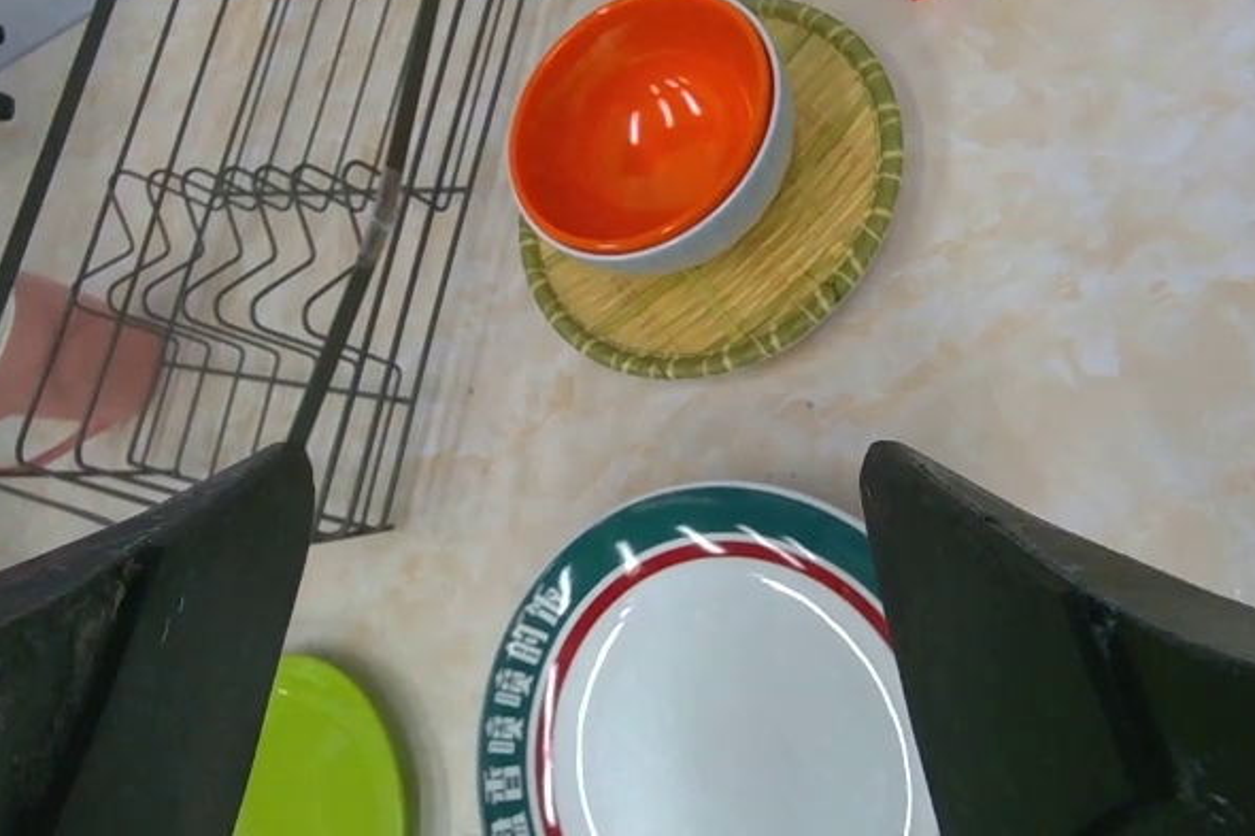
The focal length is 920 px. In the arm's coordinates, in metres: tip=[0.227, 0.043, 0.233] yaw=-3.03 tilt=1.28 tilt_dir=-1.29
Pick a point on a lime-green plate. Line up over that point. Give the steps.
Lime-green plate: pixel (326, 781)
Going straight down, the gripper lands at: (898, 586)
Error right in the picture ≈ -0.267 m
Error up in the picture ≈ -0.077 m
Picture right, in the arm's axes = (cos(yaw), sin(yaw)) = (cos(-3.03), sin(-3.03)) = (-0.994, -0.111)
Picture up, in the arm's axes = (-sin(yaw), cos(yaw)) = (0.111, -0.994)
Move = error right × picture right + error up × picture up = -0.267 × (-0.994, -0.111) + (-0.077) × (0.111, -0.994) = (0.257, 0.106) m
New position = tip + move = (0.227, 0.043) + (0.257, 0.106) = (0.484, 0.149) m
Distance to move = √(0.257² + 0.106²) = 0.278 m
Lined up to begin with (within 0.02 m)? 0.278 ≥ 0.02, so no
